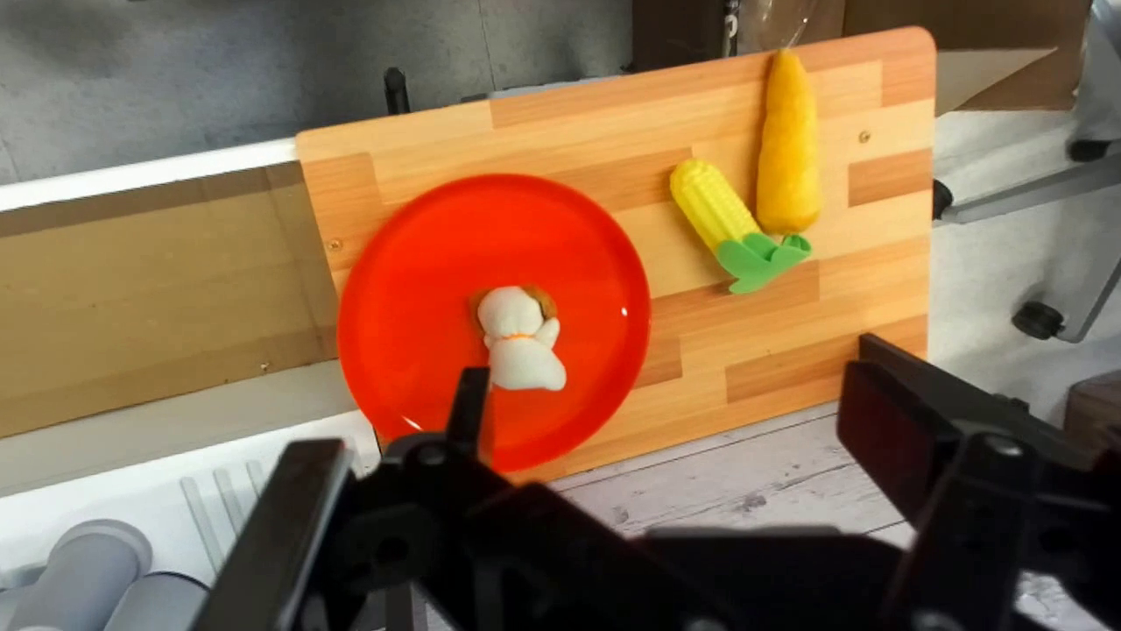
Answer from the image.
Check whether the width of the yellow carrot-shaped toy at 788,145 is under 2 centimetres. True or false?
false
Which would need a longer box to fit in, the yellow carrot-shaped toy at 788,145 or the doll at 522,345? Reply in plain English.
Taking the yellow carrot-shaped toy at 788,145 and the doll at 522,345 at their real sizes, the bigger is the yellow carrot-shaped toy.
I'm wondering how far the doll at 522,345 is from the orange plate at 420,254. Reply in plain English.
The distance from the orange plate at 420,254 to the doll at 522,345 is 8.1 centimetres.
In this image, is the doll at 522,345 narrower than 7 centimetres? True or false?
true
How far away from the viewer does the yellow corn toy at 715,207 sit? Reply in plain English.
The camera sees the yellow corn toy at 715,207 at a depth of 36.9 centimetres.
